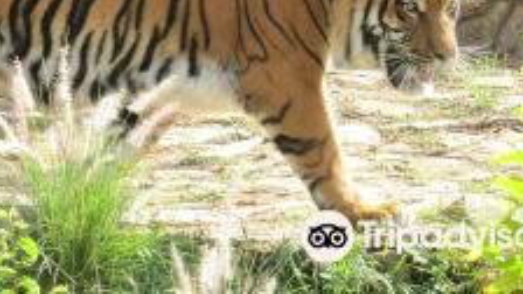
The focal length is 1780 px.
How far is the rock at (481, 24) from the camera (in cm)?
1050.8
